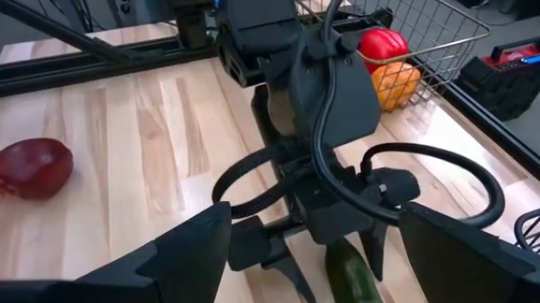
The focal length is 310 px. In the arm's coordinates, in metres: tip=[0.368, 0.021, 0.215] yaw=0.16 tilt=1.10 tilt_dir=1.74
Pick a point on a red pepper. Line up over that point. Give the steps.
Red pepper: pixel (35, 162)
Where the gripper would land: below the picture
Error right in the picture ≈ -0.312 m
Error up in the picture ≈ 0.175 m
Picture right, in the arm's axes = (cos(yaw), sin(yaw)) = (cos(0.16), sin(0.16)) = (0.987, 0.159)
Picture up, in the arm's axes = (-sin(yaw), cos(yaw)) = (-0.159, 0.987)
Move = error right × picture right + error up × picture up = -0.312 × (0.987, 0.159) + 0.175 × (-0.159, 0.987) = (-0.336, 0.123) m
New position = tip + move = (0.368, 0.021) + (-0.336, 0.123) = (0.032, 0.144) m
Length of the move = √((-0.336)² + 0.123²) = 0.358 m
Lined up already (within 0.02 m)? 0.358 ≥ 0.02, so no
